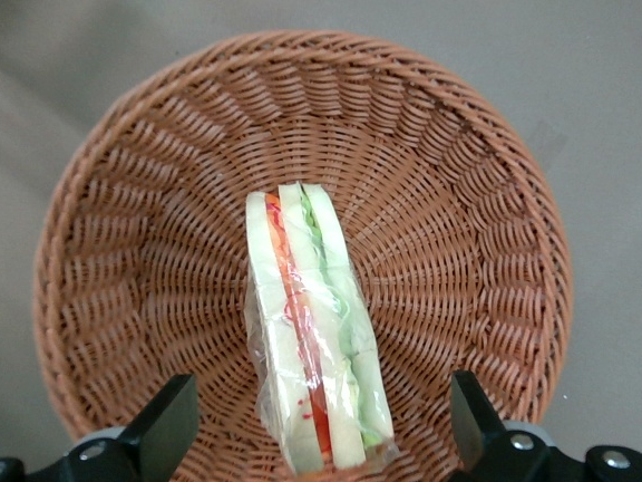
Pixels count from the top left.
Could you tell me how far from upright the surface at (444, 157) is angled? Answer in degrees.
24°
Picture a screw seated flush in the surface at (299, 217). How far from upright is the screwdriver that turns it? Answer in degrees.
37°
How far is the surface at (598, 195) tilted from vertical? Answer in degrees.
90°
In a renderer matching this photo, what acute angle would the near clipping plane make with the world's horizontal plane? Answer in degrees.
5°
